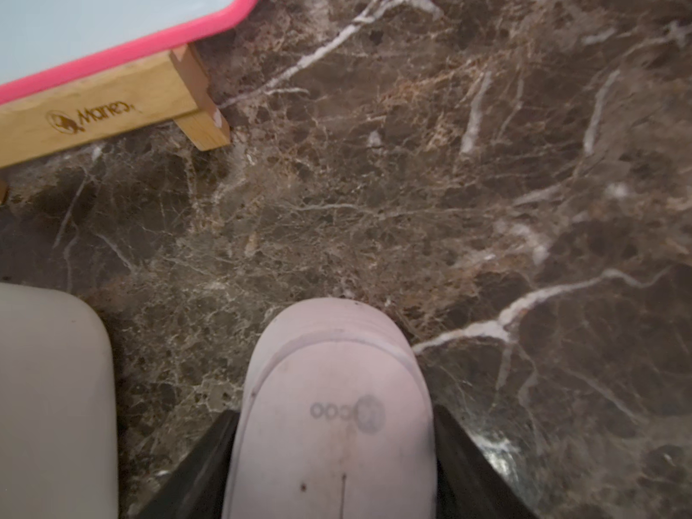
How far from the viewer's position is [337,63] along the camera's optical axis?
0.163 metres

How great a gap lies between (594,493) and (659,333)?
68 mm

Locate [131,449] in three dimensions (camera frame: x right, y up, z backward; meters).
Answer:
(-0.113, -0.093, -0.144)

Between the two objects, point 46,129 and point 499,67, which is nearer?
point 46,129

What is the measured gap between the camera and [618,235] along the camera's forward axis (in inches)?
5.43

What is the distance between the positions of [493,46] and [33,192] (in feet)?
0.930

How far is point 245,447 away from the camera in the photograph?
0.083 meters

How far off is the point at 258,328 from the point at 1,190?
0.192 meters

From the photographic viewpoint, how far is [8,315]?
10.0 centimetres

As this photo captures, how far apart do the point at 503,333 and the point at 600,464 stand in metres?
0.059

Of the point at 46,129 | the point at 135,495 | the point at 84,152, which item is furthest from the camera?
the point at 84,152

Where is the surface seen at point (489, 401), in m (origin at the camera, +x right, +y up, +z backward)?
(0.063, -0.058, -0.133)

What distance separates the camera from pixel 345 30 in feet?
0.542

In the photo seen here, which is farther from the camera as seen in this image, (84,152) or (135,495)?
(84,152)

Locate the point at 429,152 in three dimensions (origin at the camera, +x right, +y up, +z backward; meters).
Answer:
(0.042, 0.051, -0.151)

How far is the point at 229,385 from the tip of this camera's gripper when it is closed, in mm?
74

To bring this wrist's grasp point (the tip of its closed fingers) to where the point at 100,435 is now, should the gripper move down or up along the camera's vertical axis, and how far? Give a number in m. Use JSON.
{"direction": "down", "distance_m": 0.026}

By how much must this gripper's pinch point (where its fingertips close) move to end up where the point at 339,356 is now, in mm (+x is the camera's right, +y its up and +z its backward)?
(4, 24, 8)

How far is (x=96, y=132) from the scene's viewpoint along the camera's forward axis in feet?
0.384

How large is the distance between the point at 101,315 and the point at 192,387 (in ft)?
0.225

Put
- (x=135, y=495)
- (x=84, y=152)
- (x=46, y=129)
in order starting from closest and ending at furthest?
(x=46, y=129) < (x=135, y=495) < (x=84, y=152)

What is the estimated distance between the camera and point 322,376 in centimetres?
8.6

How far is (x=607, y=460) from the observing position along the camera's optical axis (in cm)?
12.6

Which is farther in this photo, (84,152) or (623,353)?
(84,152)

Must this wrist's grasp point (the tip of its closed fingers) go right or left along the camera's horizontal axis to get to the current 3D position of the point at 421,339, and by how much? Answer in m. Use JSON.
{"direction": "right", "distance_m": 0.041}

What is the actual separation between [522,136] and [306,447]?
0.157m

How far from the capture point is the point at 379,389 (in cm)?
8.6
